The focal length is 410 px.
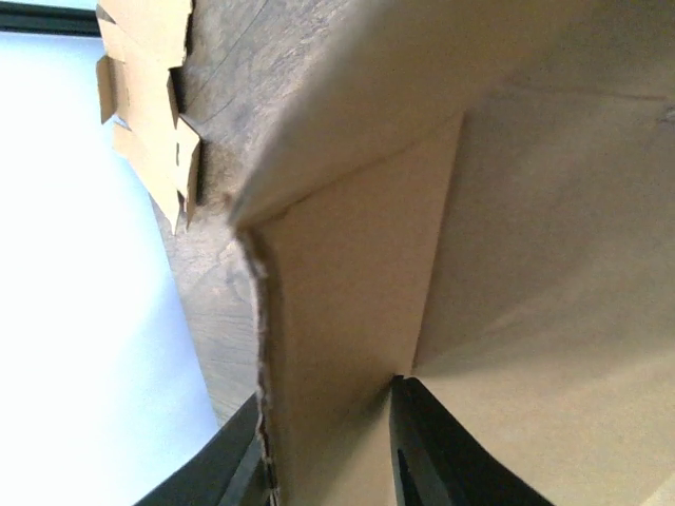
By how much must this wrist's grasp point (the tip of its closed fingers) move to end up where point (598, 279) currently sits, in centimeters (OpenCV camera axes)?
(10.0, -2.4, 6.3)

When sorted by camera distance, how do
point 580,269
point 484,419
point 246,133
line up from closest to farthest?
point 580,269
point 484,419
point 246,133

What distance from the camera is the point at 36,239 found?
1.892 feet

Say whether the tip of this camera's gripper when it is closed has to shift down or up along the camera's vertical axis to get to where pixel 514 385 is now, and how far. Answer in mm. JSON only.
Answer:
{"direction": "down", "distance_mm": 30}

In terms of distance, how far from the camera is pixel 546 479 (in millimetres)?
198

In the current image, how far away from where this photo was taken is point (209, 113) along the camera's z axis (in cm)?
39.0

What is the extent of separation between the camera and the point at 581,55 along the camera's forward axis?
143 millimetres

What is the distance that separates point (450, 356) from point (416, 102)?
13.2 centimetres

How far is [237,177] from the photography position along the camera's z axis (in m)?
0.377

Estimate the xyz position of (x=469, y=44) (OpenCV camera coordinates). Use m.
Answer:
(0.055, -0.085, 0.166)

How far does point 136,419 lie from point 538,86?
0.686m

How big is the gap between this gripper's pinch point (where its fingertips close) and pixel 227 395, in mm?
525

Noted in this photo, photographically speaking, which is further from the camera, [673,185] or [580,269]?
[580,269]

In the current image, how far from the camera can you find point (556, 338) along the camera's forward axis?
17.6cm

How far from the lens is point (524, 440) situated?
201mm

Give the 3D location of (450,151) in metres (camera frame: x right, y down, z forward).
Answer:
(0.052, -0.046, 0.185)

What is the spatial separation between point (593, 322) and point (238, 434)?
15.4 cm

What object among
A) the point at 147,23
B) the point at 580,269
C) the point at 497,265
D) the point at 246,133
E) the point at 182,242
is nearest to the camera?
the point at 580,269

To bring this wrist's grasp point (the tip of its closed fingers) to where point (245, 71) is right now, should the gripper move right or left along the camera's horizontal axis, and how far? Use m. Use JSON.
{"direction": "left", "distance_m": 0.073}

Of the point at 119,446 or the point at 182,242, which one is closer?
the point at 182,242

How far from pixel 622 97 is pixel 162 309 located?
0.665 meters

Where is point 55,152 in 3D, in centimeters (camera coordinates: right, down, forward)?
(-41.4, -14.9, 60.1)

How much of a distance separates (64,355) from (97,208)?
0.221 meters

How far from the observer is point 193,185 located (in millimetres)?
451

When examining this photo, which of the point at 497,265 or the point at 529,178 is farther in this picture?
the point at 497,265

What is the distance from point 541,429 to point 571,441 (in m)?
0.013

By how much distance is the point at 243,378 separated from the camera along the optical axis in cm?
50.2
